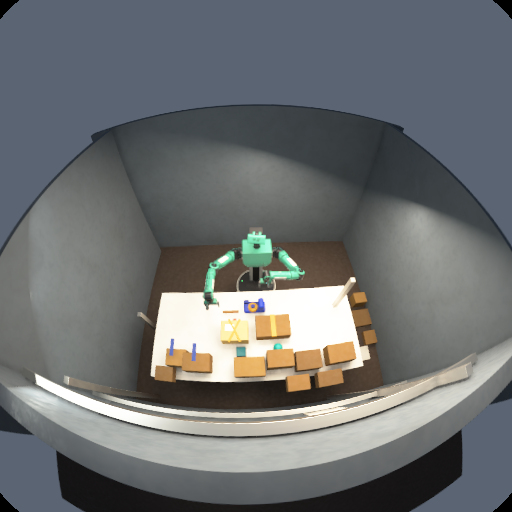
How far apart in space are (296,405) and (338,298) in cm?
150.4

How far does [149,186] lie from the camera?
2772 millimetres

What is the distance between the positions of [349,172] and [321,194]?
572 millimetres

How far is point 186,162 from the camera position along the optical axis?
8.351 ft

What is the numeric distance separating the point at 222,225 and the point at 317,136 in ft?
6.840

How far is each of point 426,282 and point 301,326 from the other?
150.1 centimetres

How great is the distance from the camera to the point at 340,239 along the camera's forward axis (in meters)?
3.962

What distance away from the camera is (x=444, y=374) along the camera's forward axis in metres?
0.640

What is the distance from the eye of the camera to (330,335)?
2.117 meters

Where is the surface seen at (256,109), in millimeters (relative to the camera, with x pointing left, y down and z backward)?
(-6, -1711, -2045)

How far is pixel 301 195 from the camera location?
122.20 inches

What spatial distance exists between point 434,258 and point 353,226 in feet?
6.397

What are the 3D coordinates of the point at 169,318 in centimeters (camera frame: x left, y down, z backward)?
(100.3, 72.5, -222.6)

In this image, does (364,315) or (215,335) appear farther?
(364,315)

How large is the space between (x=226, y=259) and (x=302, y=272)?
2.587 ft

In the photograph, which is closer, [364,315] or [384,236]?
[384,236]

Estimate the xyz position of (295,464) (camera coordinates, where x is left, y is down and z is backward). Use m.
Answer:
(-0.092, 0.488, -0.313)

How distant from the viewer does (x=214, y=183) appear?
286.0 centimetres

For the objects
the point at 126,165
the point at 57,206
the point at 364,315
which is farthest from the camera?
the point at 364,315

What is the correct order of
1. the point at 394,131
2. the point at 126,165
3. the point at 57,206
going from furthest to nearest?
the point at 126,165
the point at 394,131
the point at 57,206

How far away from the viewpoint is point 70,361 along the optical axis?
48.31 inches

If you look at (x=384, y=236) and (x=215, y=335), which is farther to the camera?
(x=384, y=236)

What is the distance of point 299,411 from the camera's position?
119.9 centimetres
